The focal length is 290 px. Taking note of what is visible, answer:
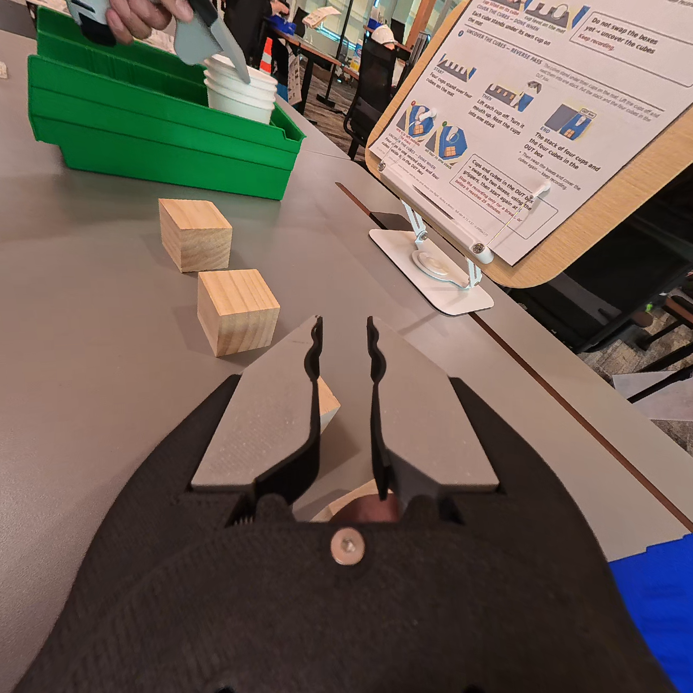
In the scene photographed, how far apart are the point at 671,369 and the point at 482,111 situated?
3.449 m

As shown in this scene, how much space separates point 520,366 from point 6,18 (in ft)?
3.697

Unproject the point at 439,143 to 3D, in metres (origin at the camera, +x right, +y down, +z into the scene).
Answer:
(0.123, -0.267, 0.383)

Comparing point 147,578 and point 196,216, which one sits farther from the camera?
point 196,216

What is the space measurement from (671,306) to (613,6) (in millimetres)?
1949

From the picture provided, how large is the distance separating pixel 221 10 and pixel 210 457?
6400mm

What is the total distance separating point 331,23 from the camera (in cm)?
489.4

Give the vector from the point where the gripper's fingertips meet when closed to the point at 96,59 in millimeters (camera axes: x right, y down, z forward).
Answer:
(-345, -382, 249)

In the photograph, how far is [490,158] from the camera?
0.348 meters

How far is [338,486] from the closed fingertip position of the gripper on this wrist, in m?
0.134

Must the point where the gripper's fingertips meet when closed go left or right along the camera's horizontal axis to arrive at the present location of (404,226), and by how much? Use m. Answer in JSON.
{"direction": "right", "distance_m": 0.124}

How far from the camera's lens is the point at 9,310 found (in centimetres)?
21.1

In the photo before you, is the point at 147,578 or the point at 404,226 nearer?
the point at 147,578

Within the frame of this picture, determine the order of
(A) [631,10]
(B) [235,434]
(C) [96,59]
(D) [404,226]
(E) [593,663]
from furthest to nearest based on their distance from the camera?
(D) [404,226], (C) [96,59], (A) [631,10], (B) [235,434], (E) [593,663]

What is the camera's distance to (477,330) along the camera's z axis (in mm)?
445

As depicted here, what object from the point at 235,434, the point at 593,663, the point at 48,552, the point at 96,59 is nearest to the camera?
the point at 593,663

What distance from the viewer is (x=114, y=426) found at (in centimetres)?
18.8

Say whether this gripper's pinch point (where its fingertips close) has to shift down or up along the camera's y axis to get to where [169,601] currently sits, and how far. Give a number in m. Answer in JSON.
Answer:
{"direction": "down", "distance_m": 0.052}

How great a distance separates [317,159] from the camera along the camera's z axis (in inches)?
27.32

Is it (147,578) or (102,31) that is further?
(102,31)

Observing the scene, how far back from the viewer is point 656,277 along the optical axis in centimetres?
103.2

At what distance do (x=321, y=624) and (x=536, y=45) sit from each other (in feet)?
1.691

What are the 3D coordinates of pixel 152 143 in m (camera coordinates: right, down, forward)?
(-0.232, -0.243, 0.348)

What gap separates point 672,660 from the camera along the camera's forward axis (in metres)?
0.151

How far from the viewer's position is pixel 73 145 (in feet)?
1.050

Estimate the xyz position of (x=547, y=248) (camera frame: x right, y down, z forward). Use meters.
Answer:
(0.218, -0.106, 0.316)

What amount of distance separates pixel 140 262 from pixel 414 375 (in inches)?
12.17
